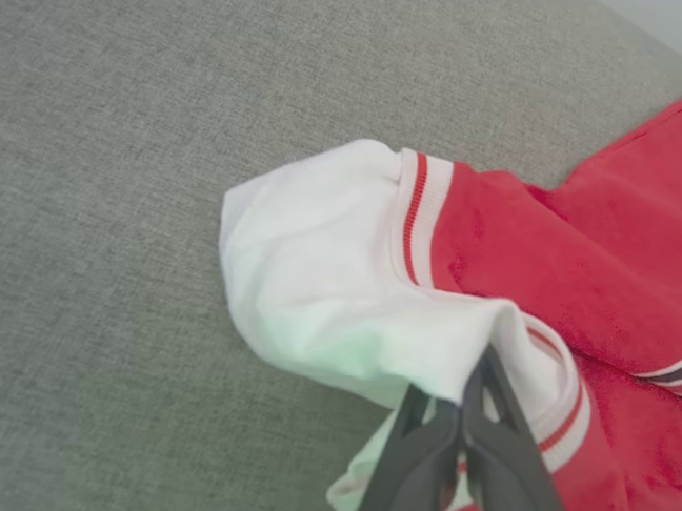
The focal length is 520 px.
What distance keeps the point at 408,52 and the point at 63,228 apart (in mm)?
137

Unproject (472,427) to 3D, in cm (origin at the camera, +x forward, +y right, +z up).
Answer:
(7.4, 1.9, -2.6)

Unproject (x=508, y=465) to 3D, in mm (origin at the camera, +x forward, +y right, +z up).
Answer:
(66, 22, -29)

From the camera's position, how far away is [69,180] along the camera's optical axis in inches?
6.34

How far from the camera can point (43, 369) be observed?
14.1cm

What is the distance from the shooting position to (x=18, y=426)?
0.14 meters

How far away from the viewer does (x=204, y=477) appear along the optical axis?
5.36 inches

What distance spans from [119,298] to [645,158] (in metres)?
0.21

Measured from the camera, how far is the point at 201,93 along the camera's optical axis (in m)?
0.18

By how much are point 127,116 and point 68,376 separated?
0.257 ft

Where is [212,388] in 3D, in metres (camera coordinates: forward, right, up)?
(0.144, -0.032, -0.035)

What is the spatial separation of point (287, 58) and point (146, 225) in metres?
0.08

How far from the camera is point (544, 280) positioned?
0.15 m

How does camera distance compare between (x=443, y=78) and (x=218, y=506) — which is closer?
(x=218, y=506)

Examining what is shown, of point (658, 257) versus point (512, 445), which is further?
point (658, 257)

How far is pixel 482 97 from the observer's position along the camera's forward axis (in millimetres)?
206

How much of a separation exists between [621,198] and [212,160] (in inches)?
5.80

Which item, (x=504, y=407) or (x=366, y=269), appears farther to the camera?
(x=366, y=269)

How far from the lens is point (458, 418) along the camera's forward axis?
0.252 feet

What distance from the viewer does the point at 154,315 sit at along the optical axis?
149 millimetres

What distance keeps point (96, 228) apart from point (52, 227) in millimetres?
10

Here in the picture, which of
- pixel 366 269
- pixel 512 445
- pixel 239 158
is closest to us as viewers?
pixel 512 445

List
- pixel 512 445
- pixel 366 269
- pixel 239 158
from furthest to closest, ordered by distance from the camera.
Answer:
pixel 239 158 → pixel 366 269 → pixel 512 445
